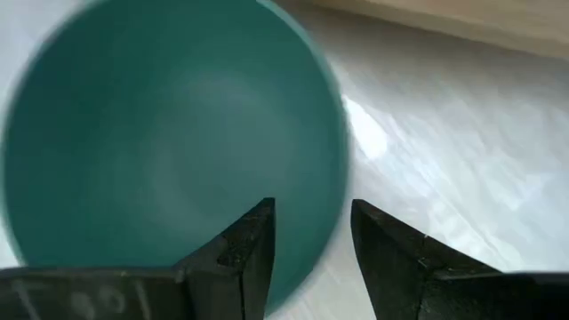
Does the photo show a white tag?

no

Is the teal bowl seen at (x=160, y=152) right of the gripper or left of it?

left

